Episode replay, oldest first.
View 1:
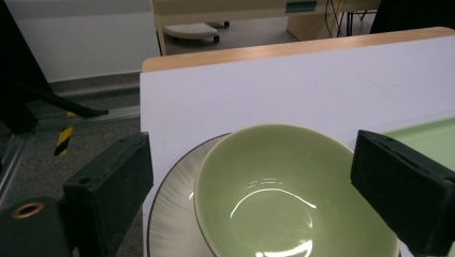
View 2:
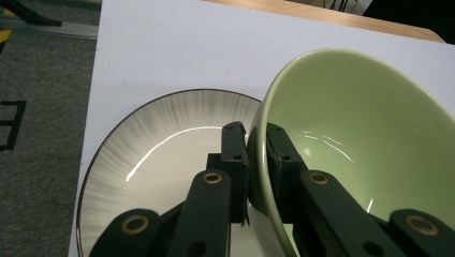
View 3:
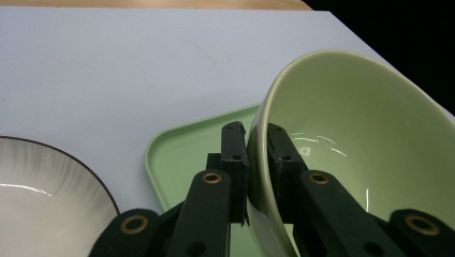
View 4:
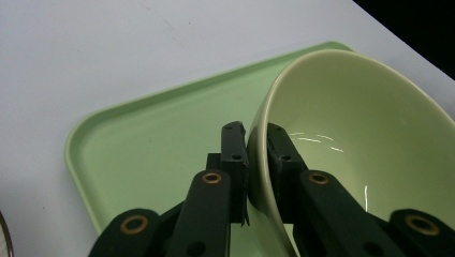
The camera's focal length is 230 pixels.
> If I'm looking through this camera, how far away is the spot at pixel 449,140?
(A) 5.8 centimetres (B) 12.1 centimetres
B
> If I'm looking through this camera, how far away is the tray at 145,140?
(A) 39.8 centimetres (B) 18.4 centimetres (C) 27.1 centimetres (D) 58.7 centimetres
B
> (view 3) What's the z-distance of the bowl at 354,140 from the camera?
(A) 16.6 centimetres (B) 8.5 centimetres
A
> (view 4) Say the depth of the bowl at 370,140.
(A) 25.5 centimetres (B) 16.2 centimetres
B
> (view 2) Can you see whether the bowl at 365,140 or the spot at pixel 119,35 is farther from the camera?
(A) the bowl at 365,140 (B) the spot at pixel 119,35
B
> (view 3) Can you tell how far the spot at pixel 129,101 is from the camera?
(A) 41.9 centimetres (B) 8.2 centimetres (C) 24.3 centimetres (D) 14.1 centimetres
C
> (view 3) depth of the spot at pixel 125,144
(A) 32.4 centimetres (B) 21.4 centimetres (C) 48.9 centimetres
B
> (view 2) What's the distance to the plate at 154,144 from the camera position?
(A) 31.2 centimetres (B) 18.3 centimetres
B
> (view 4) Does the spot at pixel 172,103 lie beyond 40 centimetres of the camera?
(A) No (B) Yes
A
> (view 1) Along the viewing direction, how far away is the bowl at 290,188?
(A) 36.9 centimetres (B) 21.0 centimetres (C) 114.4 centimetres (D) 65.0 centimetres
B
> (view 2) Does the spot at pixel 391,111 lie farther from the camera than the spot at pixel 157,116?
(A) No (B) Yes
A
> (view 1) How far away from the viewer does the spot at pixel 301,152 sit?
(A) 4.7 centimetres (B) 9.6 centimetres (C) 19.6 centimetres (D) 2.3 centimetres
C
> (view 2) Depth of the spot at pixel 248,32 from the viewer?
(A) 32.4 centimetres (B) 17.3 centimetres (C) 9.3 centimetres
A
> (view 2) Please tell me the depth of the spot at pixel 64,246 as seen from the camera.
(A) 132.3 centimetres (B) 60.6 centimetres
B
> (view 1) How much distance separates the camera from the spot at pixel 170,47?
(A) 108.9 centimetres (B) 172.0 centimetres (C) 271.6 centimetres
B
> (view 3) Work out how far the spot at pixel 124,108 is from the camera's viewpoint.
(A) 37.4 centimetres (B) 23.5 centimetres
B
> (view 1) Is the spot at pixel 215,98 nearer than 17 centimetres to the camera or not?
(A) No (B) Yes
A
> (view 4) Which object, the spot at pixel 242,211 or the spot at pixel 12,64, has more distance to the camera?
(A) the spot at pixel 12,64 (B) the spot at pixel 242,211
A
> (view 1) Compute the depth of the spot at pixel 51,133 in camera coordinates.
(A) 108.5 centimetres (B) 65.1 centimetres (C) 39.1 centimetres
A
